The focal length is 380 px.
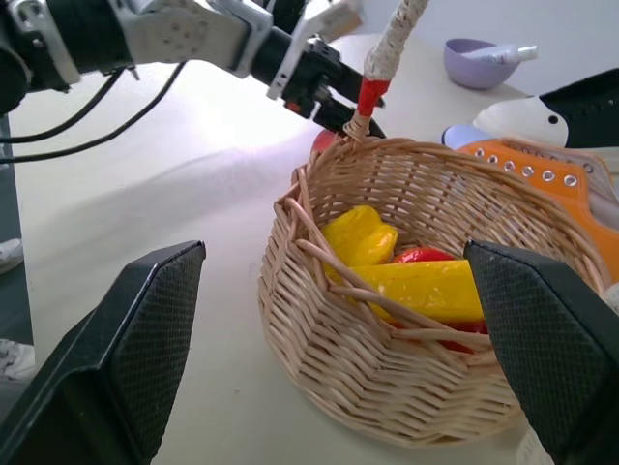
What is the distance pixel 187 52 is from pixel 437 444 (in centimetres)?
30.9

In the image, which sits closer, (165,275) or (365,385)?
(165,275)

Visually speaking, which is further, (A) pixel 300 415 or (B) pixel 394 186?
(B) pixel 394 186

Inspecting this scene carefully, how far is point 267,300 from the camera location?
24.1 centimetres

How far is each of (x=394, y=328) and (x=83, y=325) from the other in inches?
4.96

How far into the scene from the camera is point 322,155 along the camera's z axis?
0.256m

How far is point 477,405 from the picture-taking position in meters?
0.177

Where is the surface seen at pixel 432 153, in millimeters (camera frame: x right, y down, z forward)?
(98, -59, 294)

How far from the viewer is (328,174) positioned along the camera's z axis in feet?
0.894

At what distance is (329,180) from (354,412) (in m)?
0.152

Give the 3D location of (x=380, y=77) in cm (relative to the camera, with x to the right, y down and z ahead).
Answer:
(4.6, -9.3, 23.4)

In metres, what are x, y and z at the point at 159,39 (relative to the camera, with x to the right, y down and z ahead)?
(-0.105, -0.138, 0.274)

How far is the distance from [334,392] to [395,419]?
1.31 inches

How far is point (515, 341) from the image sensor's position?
3.13 inches

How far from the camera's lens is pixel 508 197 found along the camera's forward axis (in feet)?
0.931

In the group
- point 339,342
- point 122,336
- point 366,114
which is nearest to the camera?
point 122,336

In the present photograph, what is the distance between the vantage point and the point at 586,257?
22.7 cm

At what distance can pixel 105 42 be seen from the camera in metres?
0.259

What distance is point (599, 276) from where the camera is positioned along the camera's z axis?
21.1cm

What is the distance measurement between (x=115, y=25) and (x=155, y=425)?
27.3cm

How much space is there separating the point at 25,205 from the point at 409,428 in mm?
356

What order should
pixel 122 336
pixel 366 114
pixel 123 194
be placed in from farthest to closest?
pixel 123 194 > pixel 366 114 > pixel 122 336

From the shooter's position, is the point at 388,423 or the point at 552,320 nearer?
the point at 552,320
